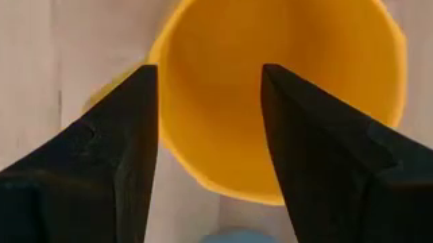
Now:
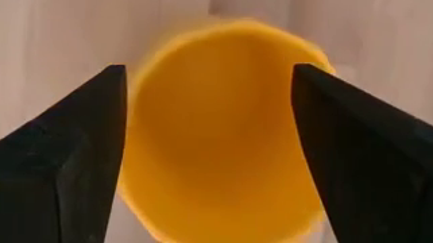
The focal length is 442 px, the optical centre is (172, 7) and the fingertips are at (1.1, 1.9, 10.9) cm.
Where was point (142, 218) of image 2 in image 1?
[188, 167]
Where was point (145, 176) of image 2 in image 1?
[185, 124]
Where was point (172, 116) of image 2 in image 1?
[207, 66]
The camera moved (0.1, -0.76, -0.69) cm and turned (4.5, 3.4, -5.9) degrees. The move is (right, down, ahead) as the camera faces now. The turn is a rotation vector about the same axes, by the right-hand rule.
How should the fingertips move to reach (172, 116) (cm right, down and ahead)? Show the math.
Same point in image 1: (207, 66)
Lens distortion: small
Without the rotation = (207, 66) rotated by (-4.5, -3.4, 5.9) degrees = (173, 104)
Shift in y = 104 - 116 = -12 px
Pixels from centre = 104 - 7 = 97 px
Depth = (focal length · move down - pixels from centre · move ahead) / shift = (442 · (-0.76) - 97 · (-0.69)) / (-12) = (-335.92 - (-66.93)) / (-12) = -268.99 / (-12) = 22.4 cm
Right of the camera = (x - centre x) · depth / focal length = (172 - 172) · 22.4 / 442 = 0.0 cm
Down from the camera = (y - centre y) · depth / focal length = (116 - 7) · 22.4 / 442 = 5.5 cm
From the fingertips = (right, down, depth) - fingertips = (0.0, 5.5, 22.4) - (1.1, 1.9, 10.9) = (-1.1, 3.6, 11.5) cm
If I closed now, would that point be between the fingertips? no
